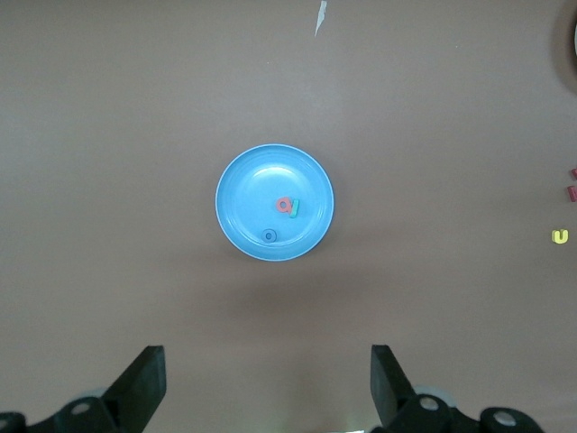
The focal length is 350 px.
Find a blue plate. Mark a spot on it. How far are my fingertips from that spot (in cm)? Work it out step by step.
Where the fingertips would meet: pixel (269, 352), depth ≈ 16.4 cm
Blue plate: pixel (275, 198), depth ≈ 60.2 cm
Forward = object depth − fingertip depth = 60.2 − 16.4 = 43.8 cm
Right of the fingertips ≈ -1.7 cm
Down from the fingertips ≈ -9.9 cm
Straight-line distance = √(forward² + right² + down²) = √(43.8² + (-1.7)² + (-9.9)²) = 44.9 cm
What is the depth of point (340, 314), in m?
0.644
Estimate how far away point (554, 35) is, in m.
0.562
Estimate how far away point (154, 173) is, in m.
0.598
